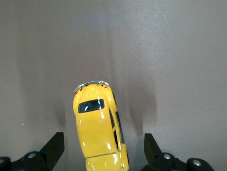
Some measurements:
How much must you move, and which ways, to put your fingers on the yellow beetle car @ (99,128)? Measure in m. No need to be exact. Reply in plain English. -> Your fingertips get to the yellow beetle car @ (99,128) if you move the hand 0.00 m to the left, 0.02 m up and 0.03 m back.
